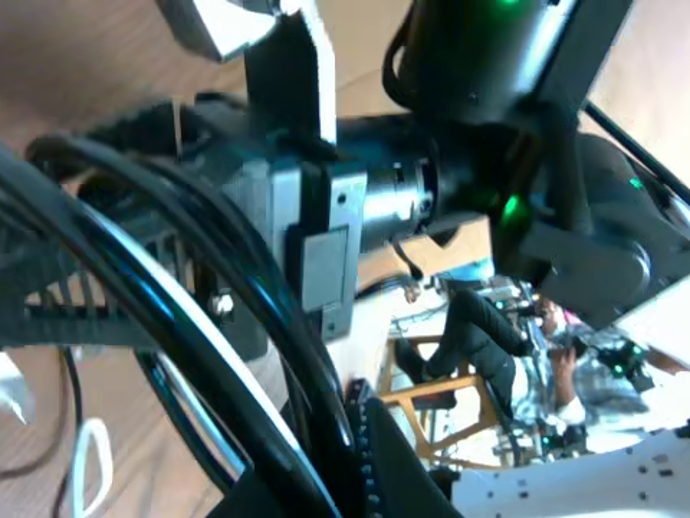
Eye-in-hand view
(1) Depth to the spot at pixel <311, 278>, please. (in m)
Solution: 0.14 meters.
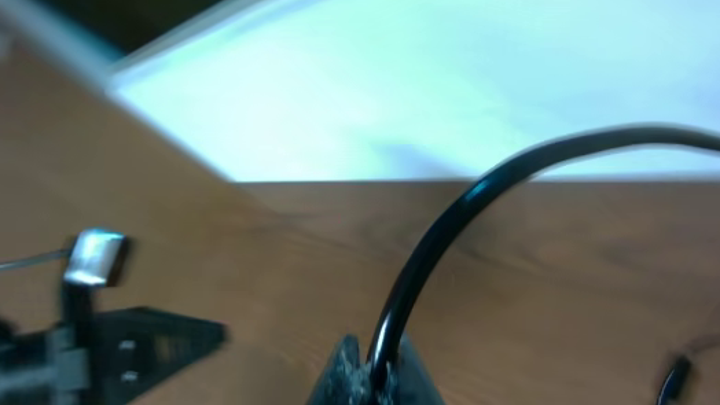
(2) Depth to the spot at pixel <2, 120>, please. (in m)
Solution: 0.88 meters.
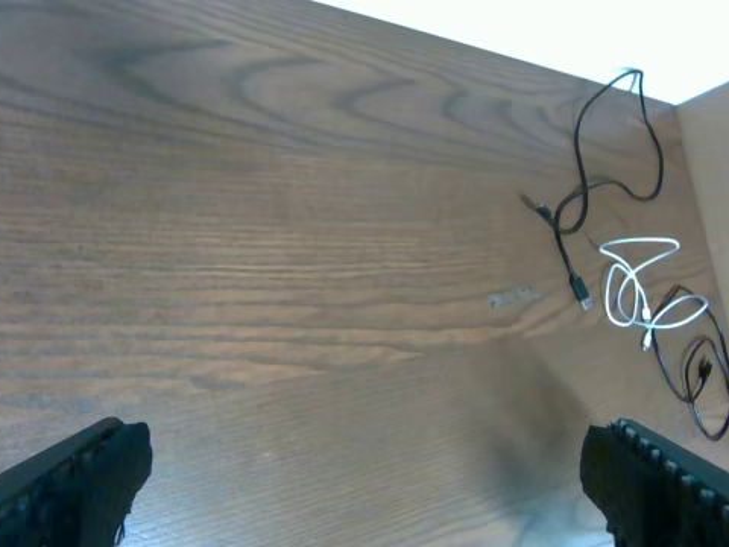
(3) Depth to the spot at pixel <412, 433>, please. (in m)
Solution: 0.44 meters.
